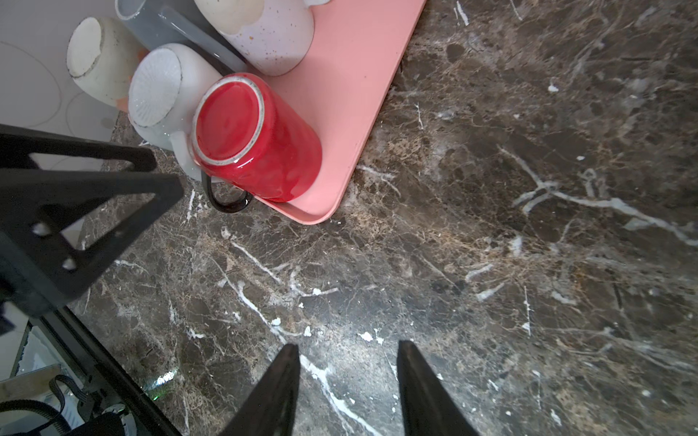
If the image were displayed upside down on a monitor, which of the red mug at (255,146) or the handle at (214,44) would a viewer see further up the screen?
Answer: The red mug.
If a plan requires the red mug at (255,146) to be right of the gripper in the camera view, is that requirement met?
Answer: No.
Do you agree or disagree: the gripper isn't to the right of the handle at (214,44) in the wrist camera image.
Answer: Disagree.
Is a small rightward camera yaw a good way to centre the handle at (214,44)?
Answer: No.
